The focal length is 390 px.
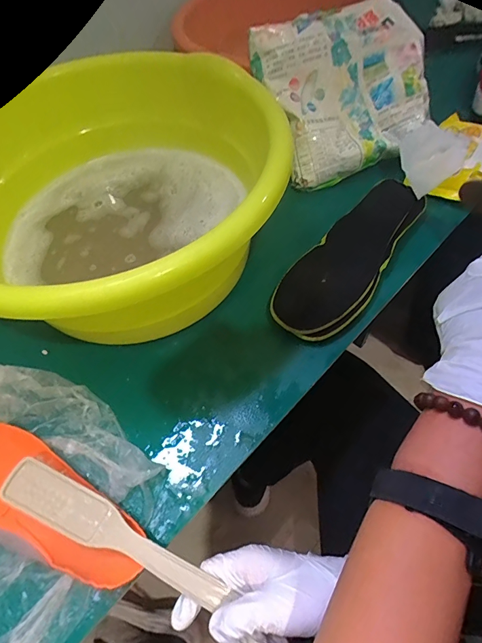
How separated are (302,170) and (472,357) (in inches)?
14.94

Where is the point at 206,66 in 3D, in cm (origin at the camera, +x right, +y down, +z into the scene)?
(-4.1, -29.6, 44.9)

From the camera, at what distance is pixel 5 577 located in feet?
1.118

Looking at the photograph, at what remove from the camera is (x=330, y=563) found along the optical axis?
0.990ft

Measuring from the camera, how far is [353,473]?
61.9 cm

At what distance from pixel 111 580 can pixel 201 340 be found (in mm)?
239

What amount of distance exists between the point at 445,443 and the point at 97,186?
0.508 metres

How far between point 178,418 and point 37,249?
276 mm

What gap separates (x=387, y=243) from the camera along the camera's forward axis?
1.609 feet

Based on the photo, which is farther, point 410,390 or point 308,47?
point 410,390

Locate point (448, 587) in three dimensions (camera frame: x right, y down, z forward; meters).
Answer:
(0.114, 0.146, 0.210)

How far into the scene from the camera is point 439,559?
21.5cm

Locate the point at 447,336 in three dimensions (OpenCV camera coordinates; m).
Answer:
(0.156, 0.012, 0.290)

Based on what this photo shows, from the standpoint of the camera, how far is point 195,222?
482 mm

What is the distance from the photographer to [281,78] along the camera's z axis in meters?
0.524

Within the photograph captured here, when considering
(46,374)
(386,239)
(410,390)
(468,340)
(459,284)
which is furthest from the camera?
(410,390)

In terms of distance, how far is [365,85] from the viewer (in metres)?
0.535

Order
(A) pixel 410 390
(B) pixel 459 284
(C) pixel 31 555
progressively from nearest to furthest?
(B) pixel 459 284 → (C) pixel 31 555 → (A) pixel 410 390

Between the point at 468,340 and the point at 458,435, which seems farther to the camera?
the point at 468,340

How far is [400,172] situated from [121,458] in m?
0.490

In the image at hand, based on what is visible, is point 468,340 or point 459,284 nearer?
point 468,340

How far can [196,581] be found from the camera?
1.030ft

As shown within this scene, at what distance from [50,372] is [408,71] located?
60.2 centimetres
